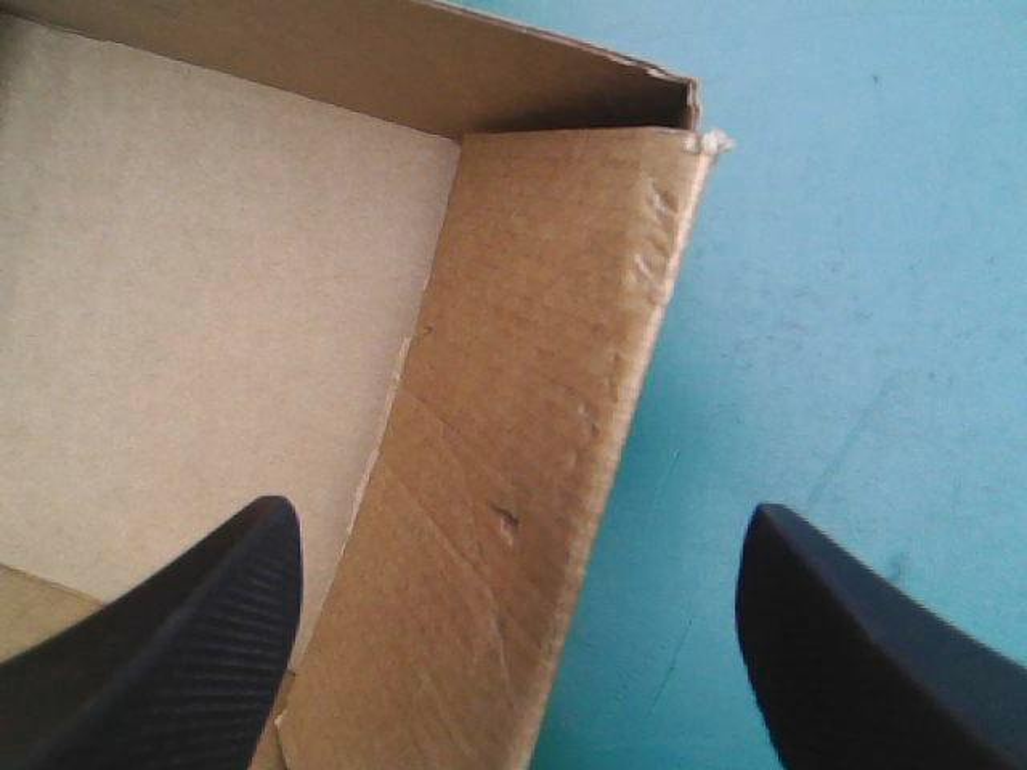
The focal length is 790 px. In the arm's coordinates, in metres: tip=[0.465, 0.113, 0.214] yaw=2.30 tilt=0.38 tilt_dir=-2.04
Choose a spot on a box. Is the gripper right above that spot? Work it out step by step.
Box: at (340, 255)
Where the gripper would land: (531, 533)
Error right in the picture ≈ -0.073 m
Error up in the picture ≈ 0.058 m
Picture right, in the arm's axes = (cos(yaw), sin(yaw)) = (cos(2.30), sin(2.30)) = (-0.666, 0.746)
Picture up, in the arm's axes = (-sin(yaw), cos(yaw)) = (-0.746, -0.666)
Move = error right × picture right + error up × picture up = -0.073 × (-0.666, 0.746) + 0.058 × (-0.746, -0.666) = (0.005, -0.093) m
Goal = tip + move = (0.465, 0.113) + (0.005, -0.093) = (0.470, 0.020) m
Length of the move = √(0.005² + (-0.093)²) = 0.093 m
Lined up (within 0.02 m)? 0.093 ≥ 0.02, so no
